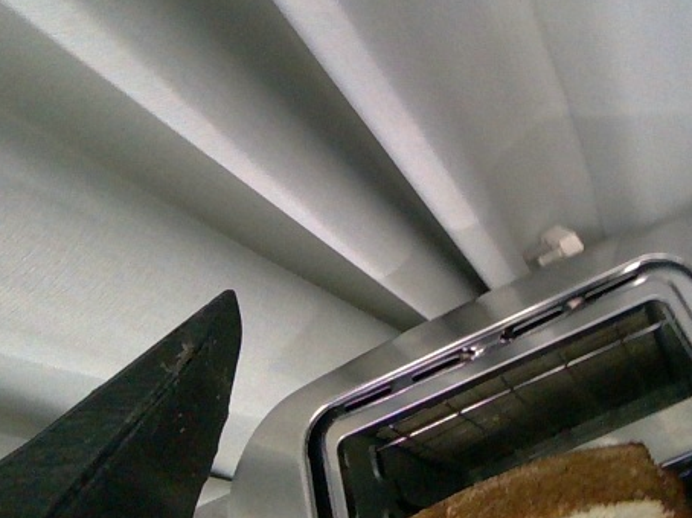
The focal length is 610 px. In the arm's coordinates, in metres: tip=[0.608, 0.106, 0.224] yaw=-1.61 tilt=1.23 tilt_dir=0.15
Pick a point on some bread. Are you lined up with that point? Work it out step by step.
Bread: at (613, 488)
Spot straight below the gripper: (619, 445)
Error right in the image ≈ -0.004 m
Error up in the image ≈ -0.011 m
Image right, in the arm's axes = (cos(yaw), sin(yaw)) = (cos(-1.61), sin(-1.61)) = (-0.039, -0.999)
Image up, in the arm's axes = (-sin(yaw), cos(yaw)) = (0.999, -0.039)
Move = error right × image right + error up × image up = -0.004 × (-0.039, -0.999) + (-0.011) × (0.999, -0.039) = (-0.011, 0.004) m
Goal = tip + move = (0.608, 0.106) + (-0.011, 0.004) = (0.597, 0.110) m
Distance to move = √((-0.011)² + 0.004²) = 0.012 m
Lined up (within 0.02 m)? 0.012 < 0.02, so yes
